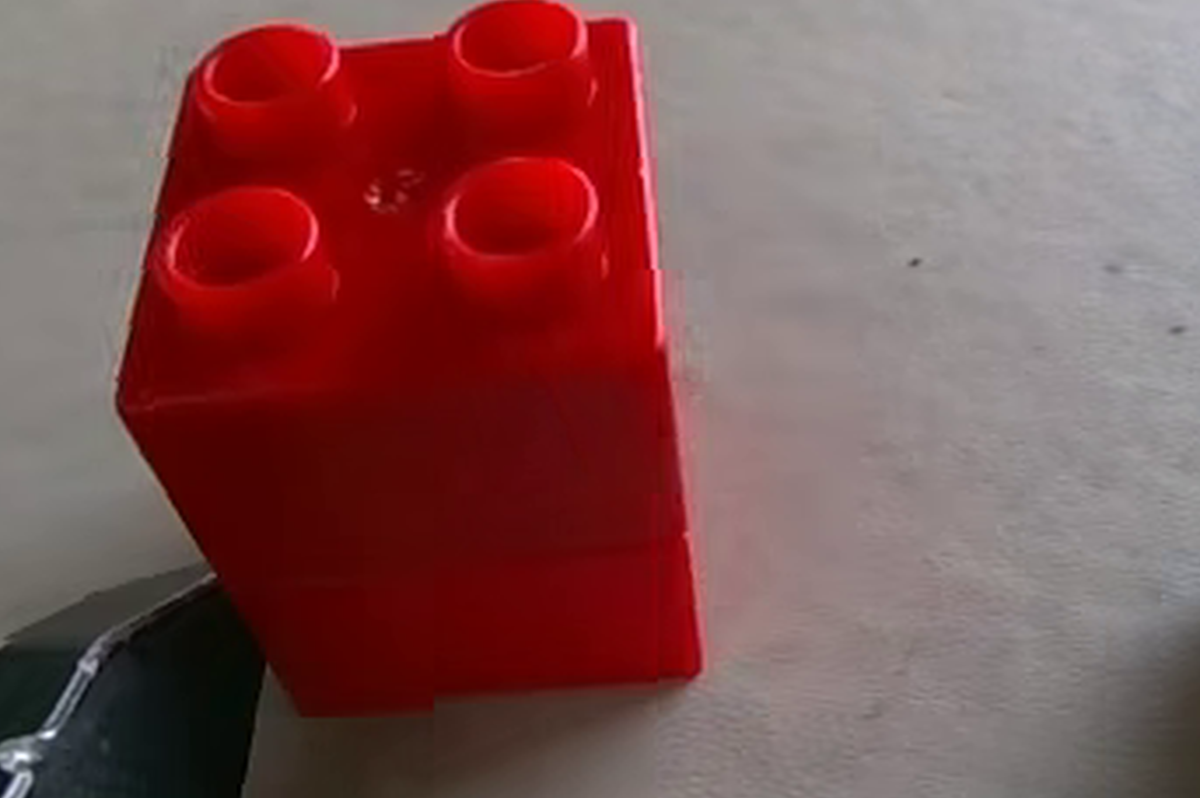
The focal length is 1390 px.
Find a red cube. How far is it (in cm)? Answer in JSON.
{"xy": [397, 386], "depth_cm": 7.8}
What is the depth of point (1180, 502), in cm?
10.8
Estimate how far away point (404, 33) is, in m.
0.15
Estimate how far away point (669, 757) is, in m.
0.10
